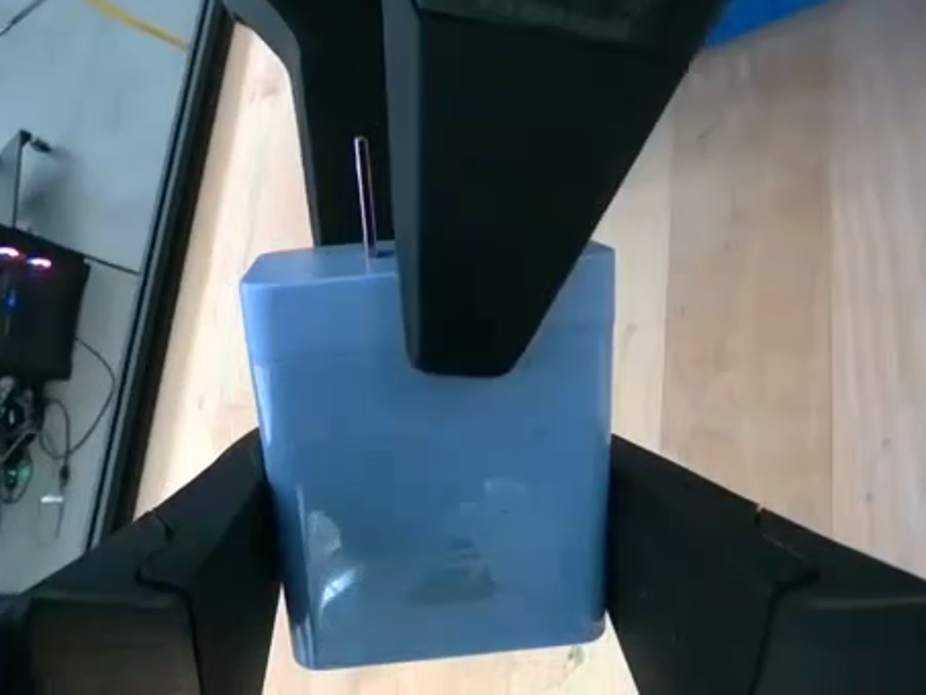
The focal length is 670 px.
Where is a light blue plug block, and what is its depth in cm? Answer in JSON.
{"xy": [436, 471], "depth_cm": 8.0}
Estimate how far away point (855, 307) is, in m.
0.190
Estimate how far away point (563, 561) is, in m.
0.084
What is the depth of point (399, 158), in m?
0.065
